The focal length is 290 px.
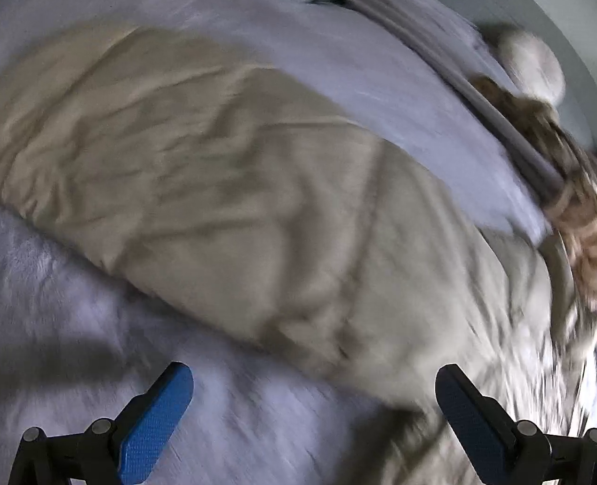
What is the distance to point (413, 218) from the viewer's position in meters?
0.14

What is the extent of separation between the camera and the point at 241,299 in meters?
0.10

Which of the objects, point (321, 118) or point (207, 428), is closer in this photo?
point (207, 428)

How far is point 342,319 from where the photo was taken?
108 mm

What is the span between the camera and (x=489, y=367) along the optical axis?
0.14 meters

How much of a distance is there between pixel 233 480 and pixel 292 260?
0.09 metres

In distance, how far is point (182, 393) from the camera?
0.282 feet

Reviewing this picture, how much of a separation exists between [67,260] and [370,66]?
1.028ft

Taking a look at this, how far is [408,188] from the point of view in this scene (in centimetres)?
15.0

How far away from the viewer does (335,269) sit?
0.11 metres

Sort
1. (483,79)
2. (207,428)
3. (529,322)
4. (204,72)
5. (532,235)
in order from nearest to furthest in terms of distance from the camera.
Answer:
(207,428), (204,72), (529,322), (532,235), (483,79)

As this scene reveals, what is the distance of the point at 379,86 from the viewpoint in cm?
25.3

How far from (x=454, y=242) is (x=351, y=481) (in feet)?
0.47

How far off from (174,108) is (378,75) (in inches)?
9.43

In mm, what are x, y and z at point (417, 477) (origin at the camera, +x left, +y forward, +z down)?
(-62, 105, 121)

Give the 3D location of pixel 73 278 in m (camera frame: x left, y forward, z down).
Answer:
(0.092, 0.092, 0.011)

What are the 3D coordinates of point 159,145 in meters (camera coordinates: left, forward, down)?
(0.054, 0.101, -0.040)

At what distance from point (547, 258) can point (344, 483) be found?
31.8 centimetres

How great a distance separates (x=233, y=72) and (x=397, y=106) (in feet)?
0.61

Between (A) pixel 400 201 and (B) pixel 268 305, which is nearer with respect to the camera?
(B) pixel 268 305

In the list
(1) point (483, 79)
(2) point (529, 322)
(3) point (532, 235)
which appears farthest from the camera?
(1) point (483, 79)

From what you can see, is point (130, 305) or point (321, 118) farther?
point (321, 118)

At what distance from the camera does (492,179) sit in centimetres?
31.0
